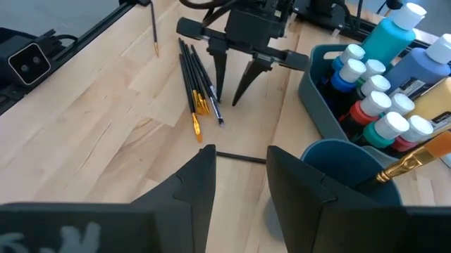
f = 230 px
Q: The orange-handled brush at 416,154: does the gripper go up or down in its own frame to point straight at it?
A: down
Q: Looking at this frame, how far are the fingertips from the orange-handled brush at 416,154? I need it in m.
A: 0.141 m
